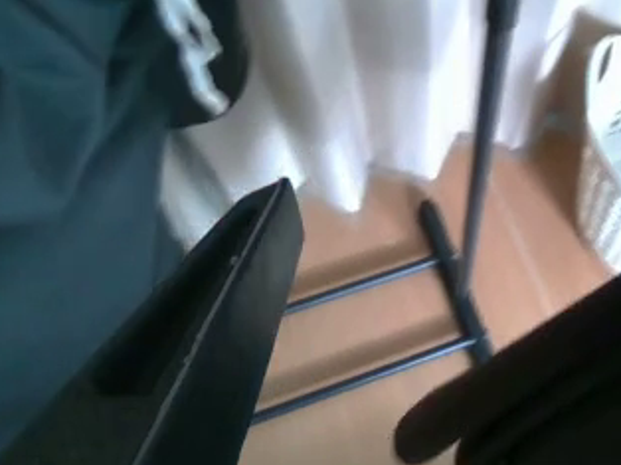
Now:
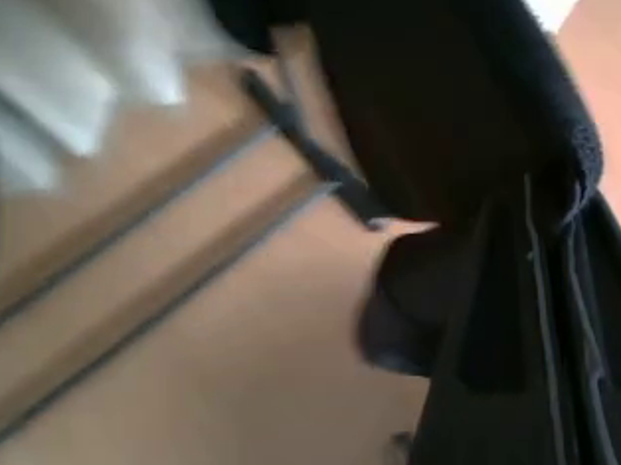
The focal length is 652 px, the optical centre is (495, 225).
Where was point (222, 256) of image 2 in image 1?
[339, 375]
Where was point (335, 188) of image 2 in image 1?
[465, 346]
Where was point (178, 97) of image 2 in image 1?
[357, 207]
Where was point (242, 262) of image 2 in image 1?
[355, 388]
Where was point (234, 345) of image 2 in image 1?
out of view
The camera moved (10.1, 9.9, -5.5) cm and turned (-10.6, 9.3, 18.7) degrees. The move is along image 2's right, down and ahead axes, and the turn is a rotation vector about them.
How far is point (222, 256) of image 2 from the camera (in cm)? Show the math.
Match in image 1: (339, 375)
Lens distortion: small
With the camera's turn undone = (339, 375) rotated by (10.6, -9.3, -18.7) degrees = (269, 317)
Parallax in y = 317 - 256 = 61 px
Pixels from centre = 317 - 225 = 92 px
Depth = (focal length × move down - pixels from centre × move ahead) / parallax = (652 × 9.9 - 92 × (-5.5)) / 61 = (6454.8 - (-506)) / 61 = 6960.8 / 61 = 114.1 cm
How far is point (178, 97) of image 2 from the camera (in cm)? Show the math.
Match in image 1: (357, 207)
Lens distortion: small
With the camera's turn undone = (357, 207) rotated by (10.6, -9.3, -18.7) degrees = (221, 149)
Parallax in y = 149 - 97 = 52 px
Pixels from centre = 149 - 225 = -76 px
Depth = (focal length × move down - pixels from centre × move ahead) / parallax = (652 × 9.9 - (-76) × (-5.5)) / 52 = (6454.8 - 418) / 52 = 6036.8 / 52 = 116.1 cm
